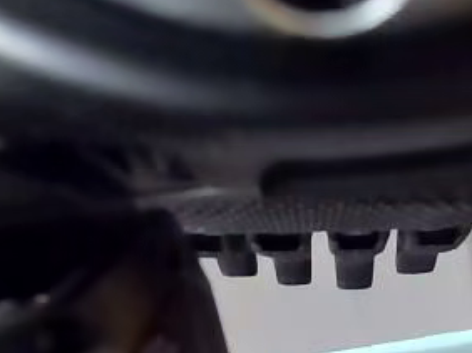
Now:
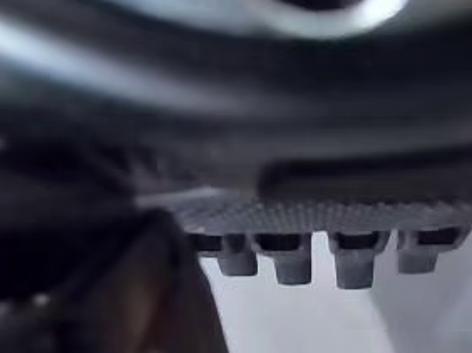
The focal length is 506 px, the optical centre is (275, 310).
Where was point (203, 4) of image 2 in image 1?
moved
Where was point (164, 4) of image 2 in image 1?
moved
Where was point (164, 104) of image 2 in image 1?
moved
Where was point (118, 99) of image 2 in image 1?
moved
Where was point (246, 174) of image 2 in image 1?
on the gripper
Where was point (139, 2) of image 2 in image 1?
moved
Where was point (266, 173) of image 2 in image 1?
on the gripper
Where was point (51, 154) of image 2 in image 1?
on the gripper
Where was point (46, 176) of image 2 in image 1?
on the gripper
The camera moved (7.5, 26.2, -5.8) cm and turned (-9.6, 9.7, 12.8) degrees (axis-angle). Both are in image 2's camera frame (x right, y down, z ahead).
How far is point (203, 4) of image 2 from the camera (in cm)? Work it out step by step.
In image 1: it moved, so can't triangulate
Depth ≈ 7.5 cm
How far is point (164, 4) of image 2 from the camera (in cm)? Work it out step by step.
In image 1: it moved, so can't triangulate
Depth ≈ 7.5 cm
